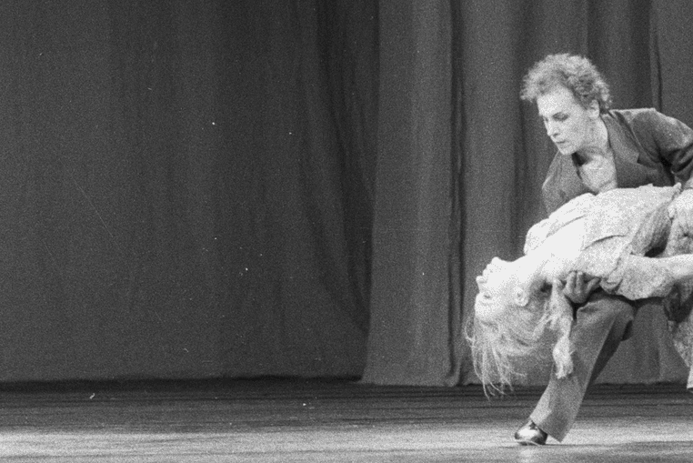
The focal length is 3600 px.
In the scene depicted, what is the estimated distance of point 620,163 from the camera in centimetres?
764

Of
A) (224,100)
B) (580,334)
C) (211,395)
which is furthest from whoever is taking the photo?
(224,100)

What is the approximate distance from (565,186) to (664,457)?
0.90 metres

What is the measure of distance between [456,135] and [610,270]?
18.9ft

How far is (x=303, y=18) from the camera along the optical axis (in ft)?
46.5

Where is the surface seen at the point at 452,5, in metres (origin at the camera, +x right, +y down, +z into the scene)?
(0.38, -0.81, 12.92)

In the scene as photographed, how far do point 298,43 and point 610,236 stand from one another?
7026 millimetres

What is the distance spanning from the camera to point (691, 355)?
747 cm

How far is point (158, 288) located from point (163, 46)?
952mm

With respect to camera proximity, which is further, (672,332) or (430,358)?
(430,358)

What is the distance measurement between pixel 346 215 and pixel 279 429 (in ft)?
17.6

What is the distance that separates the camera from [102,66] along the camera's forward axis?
1399cm

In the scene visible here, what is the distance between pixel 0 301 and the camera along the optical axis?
542 inches

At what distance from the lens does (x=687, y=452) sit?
7.26m

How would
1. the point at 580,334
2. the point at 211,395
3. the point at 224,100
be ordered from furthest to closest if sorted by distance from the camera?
1. the point at 224,100
2. the point at 211,395
3. the point at 580,334

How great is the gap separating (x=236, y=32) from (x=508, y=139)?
1.72 meters

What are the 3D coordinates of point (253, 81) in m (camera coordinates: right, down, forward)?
(-0.37, -0.59, 14.13)

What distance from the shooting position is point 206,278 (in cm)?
1395

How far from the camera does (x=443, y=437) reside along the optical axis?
817 cm

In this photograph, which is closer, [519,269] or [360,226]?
[519,269]

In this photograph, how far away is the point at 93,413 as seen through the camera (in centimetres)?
1021

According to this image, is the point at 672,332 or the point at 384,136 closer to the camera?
the point at 672,332

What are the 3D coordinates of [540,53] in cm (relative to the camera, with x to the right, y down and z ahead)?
(70, -64, 1293)
